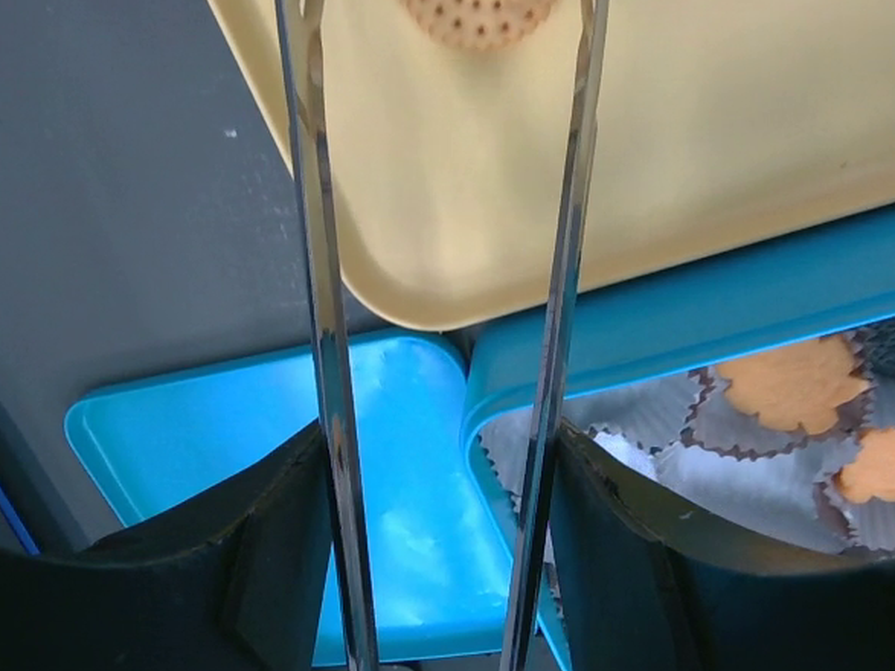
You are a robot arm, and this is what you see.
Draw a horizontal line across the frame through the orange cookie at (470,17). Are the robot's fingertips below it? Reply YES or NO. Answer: YES.
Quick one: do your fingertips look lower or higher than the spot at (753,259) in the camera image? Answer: Lower.
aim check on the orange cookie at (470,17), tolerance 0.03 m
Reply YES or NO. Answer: NO.
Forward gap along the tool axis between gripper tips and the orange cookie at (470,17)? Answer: 9.8 cm.
